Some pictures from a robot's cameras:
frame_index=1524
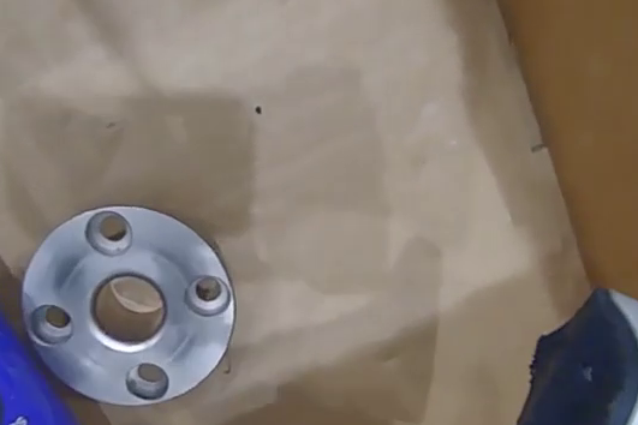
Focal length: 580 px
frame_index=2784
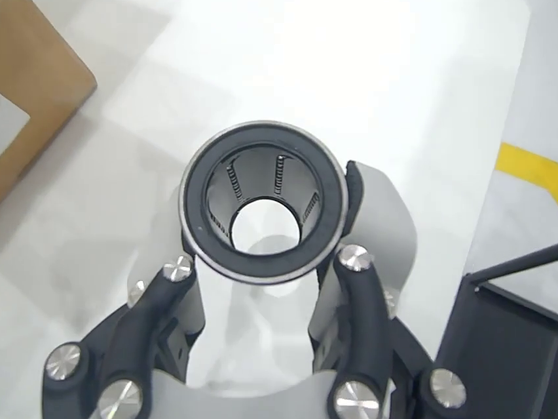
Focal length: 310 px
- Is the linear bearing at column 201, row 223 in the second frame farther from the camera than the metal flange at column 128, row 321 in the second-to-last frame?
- No.
